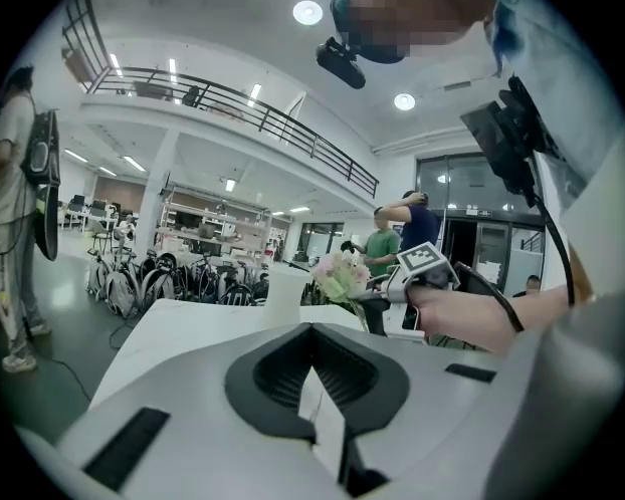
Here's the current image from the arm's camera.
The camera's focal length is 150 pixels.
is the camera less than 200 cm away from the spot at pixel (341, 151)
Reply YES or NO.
NO
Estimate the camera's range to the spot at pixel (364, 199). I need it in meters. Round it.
3.95 m
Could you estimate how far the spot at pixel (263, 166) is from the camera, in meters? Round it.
2.71 m
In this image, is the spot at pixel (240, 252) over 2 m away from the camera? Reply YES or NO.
YES
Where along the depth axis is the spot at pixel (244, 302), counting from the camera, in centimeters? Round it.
141 cm
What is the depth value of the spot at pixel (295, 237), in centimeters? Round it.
679 cm
